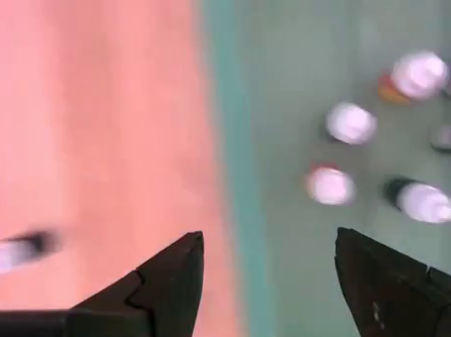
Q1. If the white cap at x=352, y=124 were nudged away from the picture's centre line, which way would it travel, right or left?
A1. right

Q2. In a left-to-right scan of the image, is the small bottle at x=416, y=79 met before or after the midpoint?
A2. after

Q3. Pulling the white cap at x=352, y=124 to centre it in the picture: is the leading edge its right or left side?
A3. left

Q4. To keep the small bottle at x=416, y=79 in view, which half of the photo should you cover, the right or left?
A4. left

